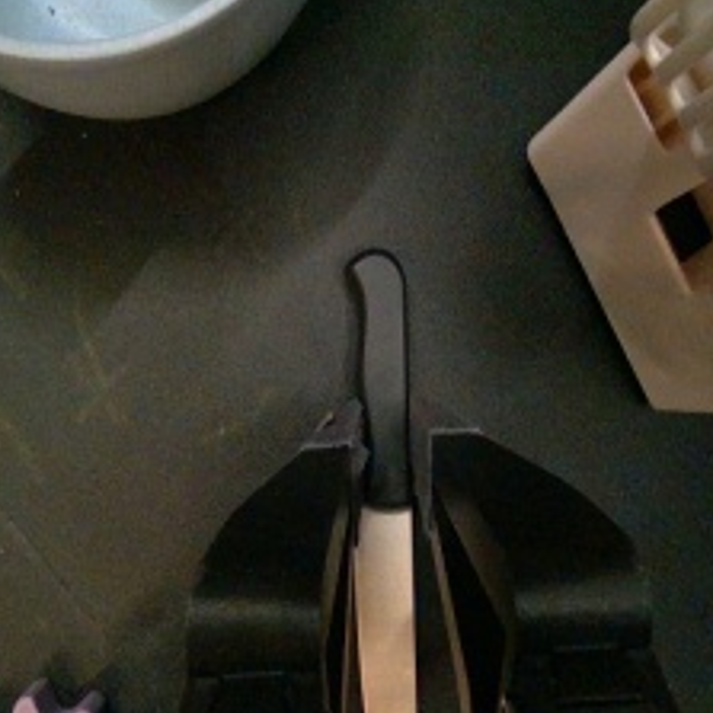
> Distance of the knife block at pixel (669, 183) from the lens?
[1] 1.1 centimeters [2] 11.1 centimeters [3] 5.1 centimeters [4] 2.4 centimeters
[2] 11.1 centimeters
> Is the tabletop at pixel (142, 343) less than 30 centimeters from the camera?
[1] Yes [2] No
[1] Yes
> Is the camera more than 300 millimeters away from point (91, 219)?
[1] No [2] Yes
[1] No
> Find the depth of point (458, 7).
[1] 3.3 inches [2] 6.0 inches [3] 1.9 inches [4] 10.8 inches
[2] 6.0 inches
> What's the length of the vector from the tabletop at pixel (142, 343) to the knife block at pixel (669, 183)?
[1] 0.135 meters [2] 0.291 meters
[1] 0.135 meters
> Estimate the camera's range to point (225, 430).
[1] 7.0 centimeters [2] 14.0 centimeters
[2] 14.0 centimeters
